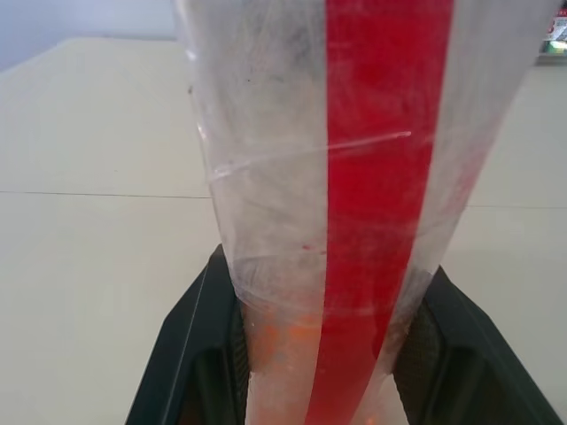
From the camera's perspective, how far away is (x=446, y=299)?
0.208 feet

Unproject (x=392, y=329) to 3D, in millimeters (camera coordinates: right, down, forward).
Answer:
(19, 22, 65)

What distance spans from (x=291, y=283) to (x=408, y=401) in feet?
0.109

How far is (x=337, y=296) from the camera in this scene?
0.060 meters

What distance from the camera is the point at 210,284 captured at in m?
0.067

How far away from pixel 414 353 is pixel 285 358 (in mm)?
24

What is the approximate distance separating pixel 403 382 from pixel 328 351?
0.017 m

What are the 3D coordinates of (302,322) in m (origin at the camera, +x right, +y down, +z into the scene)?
(0.002, 0.020, 0.063)

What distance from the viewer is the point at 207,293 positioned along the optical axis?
0.214 feet

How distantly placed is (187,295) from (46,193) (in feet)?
0.659

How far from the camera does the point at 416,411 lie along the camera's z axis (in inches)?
2.51

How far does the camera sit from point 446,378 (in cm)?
6.0

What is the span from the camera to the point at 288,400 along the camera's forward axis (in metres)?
0.076

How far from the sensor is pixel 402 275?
61mm
